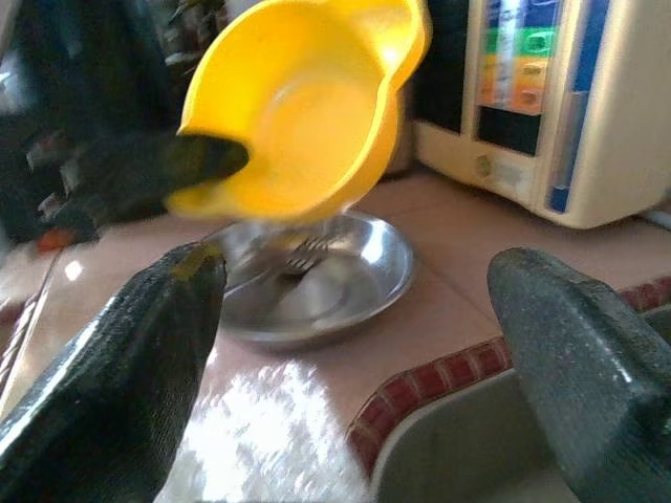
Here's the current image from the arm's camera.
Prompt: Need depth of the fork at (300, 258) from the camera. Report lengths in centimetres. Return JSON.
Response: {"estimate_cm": 35.2}

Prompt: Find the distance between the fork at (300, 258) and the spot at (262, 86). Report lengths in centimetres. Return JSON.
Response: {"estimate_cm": 15.6}

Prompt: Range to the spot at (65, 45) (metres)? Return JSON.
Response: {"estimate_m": 0.367}

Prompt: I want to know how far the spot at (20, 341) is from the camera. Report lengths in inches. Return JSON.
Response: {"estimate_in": 11.6}

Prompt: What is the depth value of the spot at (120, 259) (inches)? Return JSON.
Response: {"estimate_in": 15.3}

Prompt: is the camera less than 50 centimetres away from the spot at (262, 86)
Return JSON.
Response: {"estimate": true}

